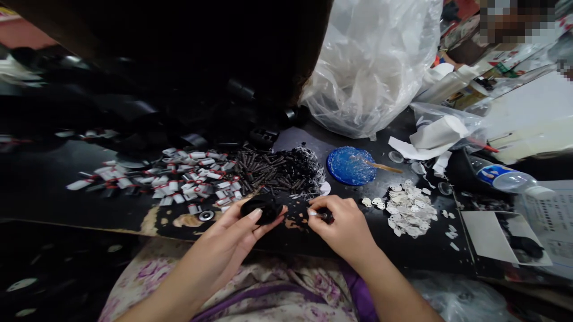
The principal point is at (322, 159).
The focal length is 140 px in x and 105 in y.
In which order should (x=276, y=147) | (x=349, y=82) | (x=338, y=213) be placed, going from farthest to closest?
1. (x=349, y=82)
2. (x=276, y=147)
3. (x=338, y=213)

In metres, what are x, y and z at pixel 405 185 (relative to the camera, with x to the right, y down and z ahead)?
(0.210, 0.086, 0.366)

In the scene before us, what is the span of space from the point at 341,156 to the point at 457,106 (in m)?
0.621

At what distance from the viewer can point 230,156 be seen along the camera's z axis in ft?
0.806

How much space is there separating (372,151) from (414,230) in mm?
259

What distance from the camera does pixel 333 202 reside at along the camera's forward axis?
0.696 ft

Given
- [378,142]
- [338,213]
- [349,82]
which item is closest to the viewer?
[338,213]

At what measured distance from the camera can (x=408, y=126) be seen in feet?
1.698

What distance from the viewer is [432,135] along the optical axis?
0.419 meters

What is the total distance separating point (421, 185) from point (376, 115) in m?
0.285

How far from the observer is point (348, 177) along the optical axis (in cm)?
31.3

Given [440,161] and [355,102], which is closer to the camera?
[355,102]

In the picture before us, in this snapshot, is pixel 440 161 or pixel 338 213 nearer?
pixel 338 213

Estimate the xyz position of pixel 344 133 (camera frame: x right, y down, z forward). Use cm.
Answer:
(5.3, -9.1, 35.8)

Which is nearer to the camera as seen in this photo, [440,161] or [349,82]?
[349,82]

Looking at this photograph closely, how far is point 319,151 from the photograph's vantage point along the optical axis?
13.28 inches

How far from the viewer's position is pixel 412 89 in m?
0.312

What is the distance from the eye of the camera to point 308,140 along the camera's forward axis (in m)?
0.343

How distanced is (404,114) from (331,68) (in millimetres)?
430

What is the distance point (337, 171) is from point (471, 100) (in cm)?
65.5

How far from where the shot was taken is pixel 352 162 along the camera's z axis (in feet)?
1.037

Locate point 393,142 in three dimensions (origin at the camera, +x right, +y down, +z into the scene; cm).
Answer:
(21.8, -7.6, 44.9)

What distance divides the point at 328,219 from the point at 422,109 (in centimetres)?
53.2
